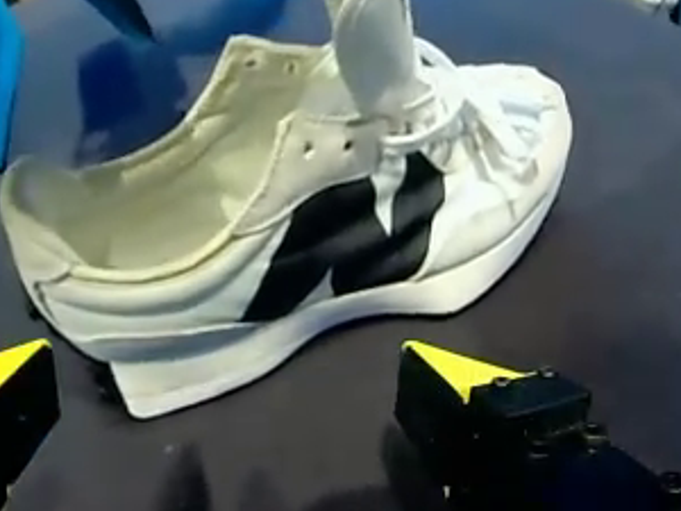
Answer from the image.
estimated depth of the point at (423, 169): 19.5 centimetres
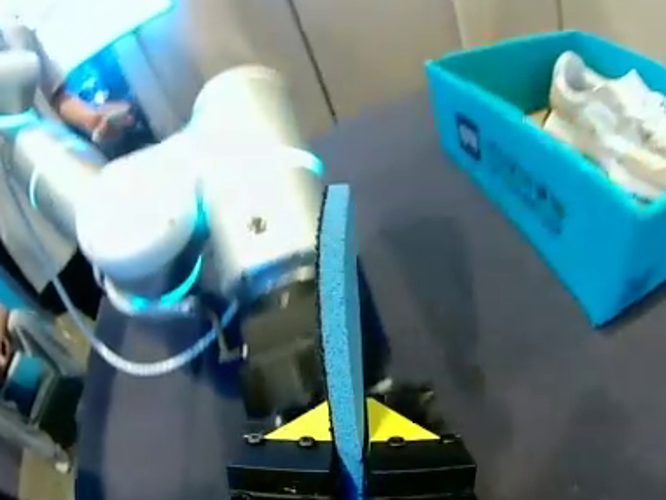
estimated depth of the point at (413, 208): 46.5 centimetres
